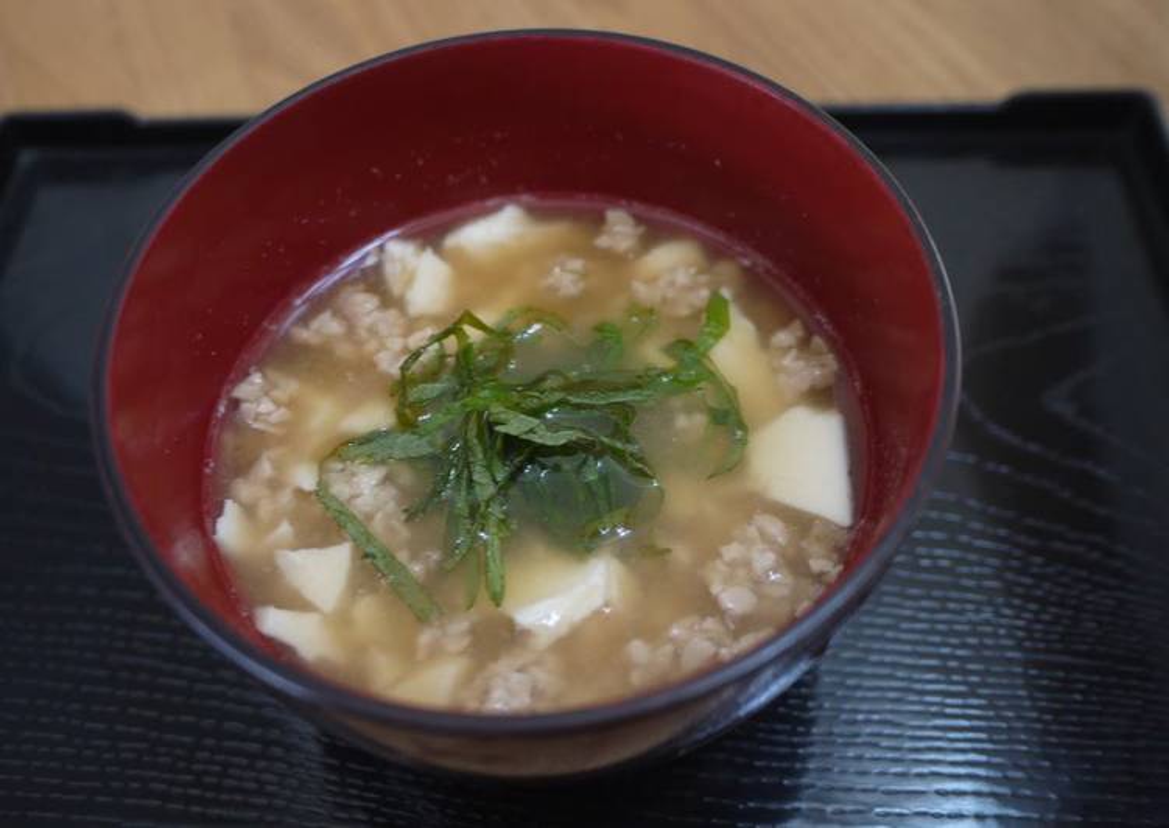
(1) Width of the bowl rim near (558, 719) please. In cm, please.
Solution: 9.8 cm.
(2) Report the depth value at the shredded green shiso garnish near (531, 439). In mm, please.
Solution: 234 mm.
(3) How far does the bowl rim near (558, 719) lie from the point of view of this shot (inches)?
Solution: 7.3 in.
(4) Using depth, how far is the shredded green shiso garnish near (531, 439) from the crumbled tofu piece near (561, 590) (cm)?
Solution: 2.2 cm.
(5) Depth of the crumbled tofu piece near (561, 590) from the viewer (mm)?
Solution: 229 mm.
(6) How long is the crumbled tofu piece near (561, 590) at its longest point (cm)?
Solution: 1.8 cm.
